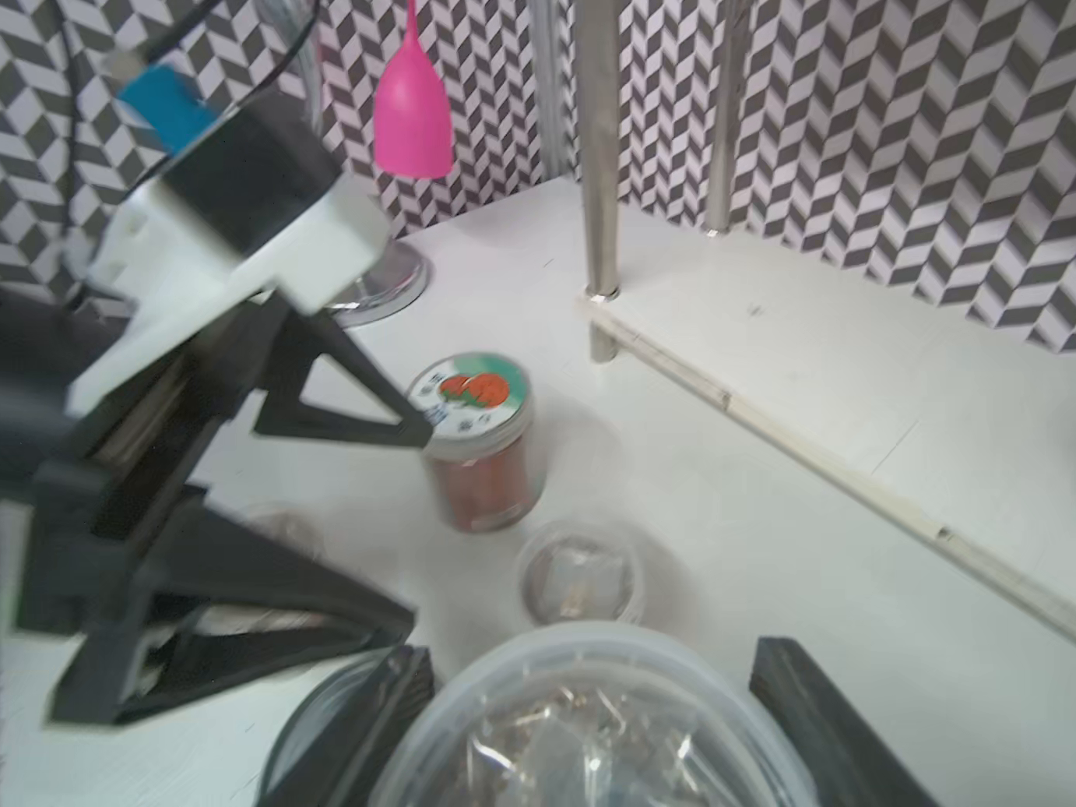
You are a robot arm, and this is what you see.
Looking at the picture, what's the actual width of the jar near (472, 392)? ~6.7 centimeters
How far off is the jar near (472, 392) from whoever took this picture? ~32.8 centimeters
